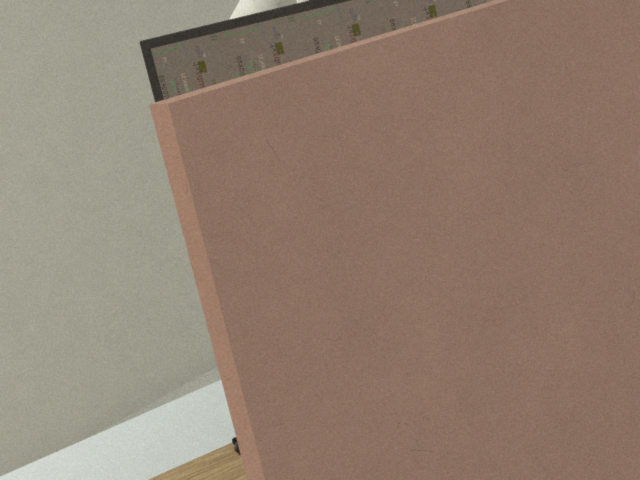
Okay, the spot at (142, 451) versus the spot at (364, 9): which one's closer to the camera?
The spot at (364, 9), I think.

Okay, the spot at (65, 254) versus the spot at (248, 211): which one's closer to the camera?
The spot at (248, 211), I think.

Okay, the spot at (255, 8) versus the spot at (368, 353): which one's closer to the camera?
The spot at (368, 353), I think.

